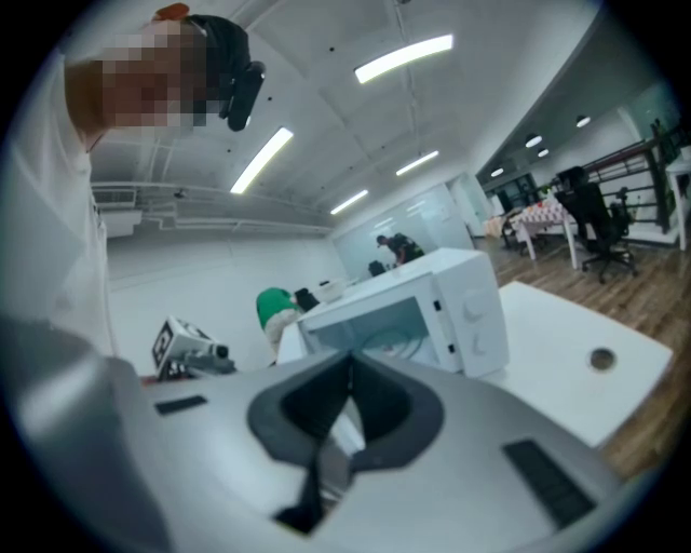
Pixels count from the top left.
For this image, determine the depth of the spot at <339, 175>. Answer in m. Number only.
4.53
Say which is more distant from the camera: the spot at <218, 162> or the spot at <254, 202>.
spot at <254, 202>
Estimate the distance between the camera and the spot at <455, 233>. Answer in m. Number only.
4.47
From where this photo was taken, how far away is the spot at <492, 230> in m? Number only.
2.86
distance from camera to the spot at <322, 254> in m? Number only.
5.44
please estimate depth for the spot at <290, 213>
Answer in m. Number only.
4.47
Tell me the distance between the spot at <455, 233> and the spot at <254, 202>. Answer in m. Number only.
5.70
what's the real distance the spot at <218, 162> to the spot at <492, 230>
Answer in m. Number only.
5.62
